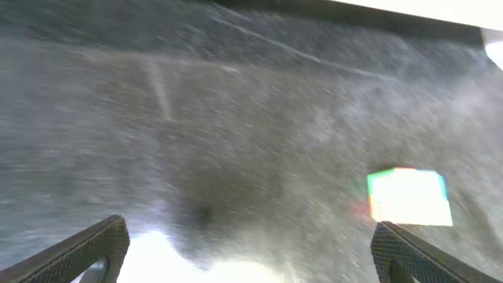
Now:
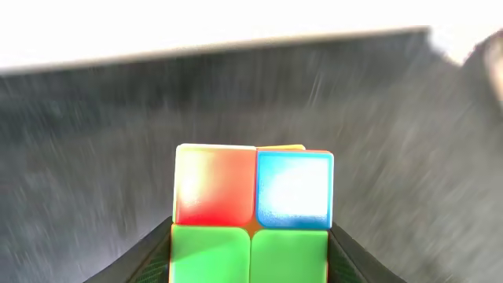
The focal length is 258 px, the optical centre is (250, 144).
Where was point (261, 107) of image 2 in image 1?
[369, 71]
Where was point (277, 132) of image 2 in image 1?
[377, 89]
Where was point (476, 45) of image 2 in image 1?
out of view
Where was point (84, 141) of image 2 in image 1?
[261, 58]
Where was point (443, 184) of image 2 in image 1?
[482, 154]
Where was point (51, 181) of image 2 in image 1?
[239, 75]
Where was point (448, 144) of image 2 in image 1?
[488, 130]
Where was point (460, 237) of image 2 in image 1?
[489, 190]
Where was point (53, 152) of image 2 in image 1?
[242, 59]
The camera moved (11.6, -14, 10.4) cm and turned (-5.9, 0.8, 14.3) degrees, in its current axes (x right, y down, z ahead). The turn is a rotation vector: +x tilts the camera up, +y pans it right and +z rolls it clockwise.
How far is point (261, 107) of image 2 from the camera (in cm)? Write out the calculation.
Match in image 1: (369, 71)
Lens distortion: small
Corrected for the turn = (369, 71) rotated by (5.9, -0.8, -14.3) degrees = (344, 14)
Shift in y = 14 - 107 = -93 px
Pixels from centre = 14 - 144 = -130 px
Depth = (focal length × move down - pixels from centre × move ahead) / shift = (258 × (-14) - (-130) × 10.4) / (-93) = (-3612 - (-1352)) / (-93) = -2260 / (-93) = 24.3 cm
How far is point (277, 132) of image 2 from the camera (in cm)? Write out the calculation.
Match in image 1: (377, 89)
Lens distortion: small
Corrected for the turn = (377, 89) rotated by (5.9, -0.8, -14.3) degrees = (356, 31)
Shift in y = 31 - 132 = -101 px
Pixels from centre = 31 - 144 = -113 px
Depth = (focal length × move down - pixels from centre × move ahead) / shift = (258 × (-14) - (-113) × 10.4) / (-101) = (-3612 - (-1175.2)) / (-101) = -2436.8 / (-101) = 24.1 cm
